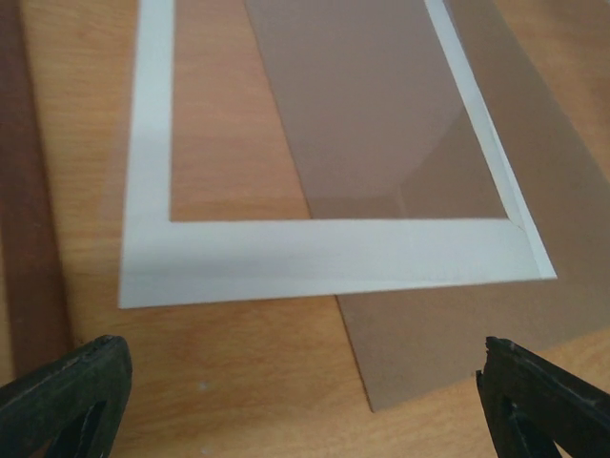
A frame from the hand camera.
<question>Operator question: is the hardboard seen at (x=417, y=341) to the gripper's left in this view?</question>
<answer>No</answer>
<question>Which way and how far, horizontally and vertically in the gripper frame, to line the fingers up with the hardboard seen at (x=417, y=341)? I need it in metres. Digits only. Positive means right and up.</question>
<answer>0.070, -0.093</answer>
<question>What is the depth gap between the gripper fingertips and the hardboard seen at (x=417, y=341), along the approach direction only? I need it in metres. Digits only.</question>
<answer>0.107</answer>
